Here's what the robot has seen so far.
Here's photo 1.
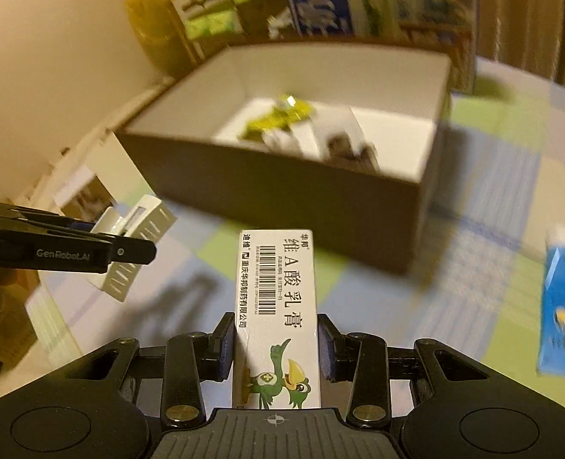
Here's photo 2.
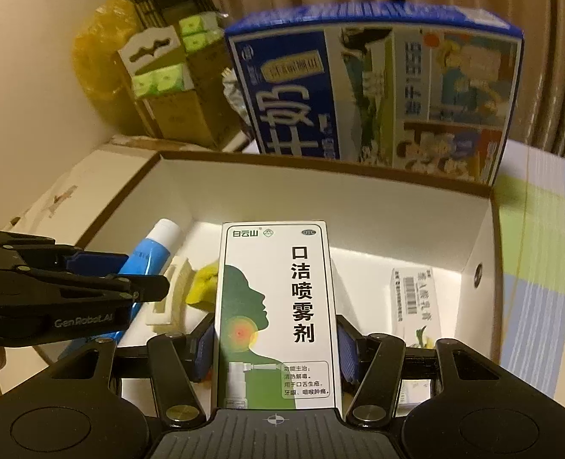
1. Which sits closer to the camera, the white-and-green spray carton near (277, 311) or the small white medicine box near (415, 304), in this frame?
white-and-green spray carton
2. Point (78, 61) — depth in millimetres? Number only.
1091
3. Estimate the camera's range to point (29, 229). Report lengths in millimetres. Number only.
1075
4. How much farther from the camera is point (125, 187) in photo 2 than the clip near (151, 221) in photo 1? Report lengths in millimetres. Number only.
72
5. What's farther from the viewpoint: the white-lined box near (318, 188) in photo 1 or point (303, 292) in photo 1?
white-lined box near (318, 188) in photo 1
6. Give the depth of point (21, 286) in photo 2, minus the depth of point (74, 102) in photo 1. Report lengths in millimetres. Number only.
-1183
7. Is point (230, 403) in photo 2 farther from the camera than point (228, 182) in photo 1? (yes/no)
no
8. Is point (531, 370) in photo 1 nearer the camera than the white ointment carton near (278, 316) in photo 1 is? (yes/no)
no
